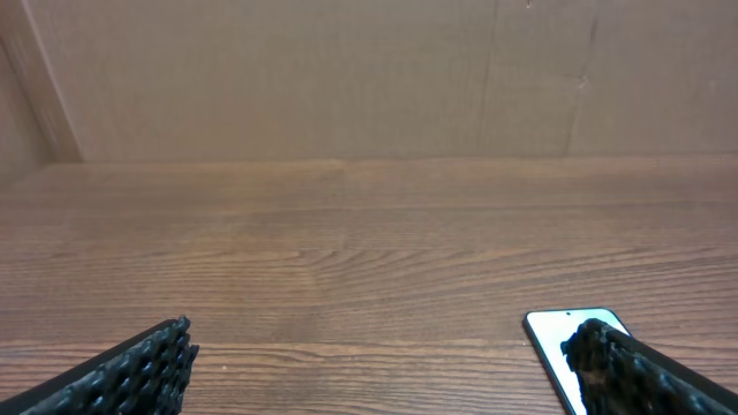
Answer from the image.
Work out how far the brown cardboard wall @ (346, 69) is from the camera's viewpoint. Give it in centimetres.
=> That's 56 centimetres.
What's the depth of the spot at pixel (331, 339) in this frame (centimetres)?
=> The depth is 30 centimetres.
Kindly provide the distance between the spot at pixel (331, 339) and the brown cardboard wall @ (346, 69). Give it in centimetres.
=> I get 40 centimetres.
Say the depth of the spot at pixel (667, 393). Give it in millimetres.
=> Roughly 67 millimetres from the viewpoint.
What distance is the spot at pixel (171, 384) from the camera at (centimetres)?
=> Roughly 8 centimetres from the viewpoint.
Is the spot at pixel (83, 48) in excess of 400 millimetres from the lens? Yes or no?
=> Yes.
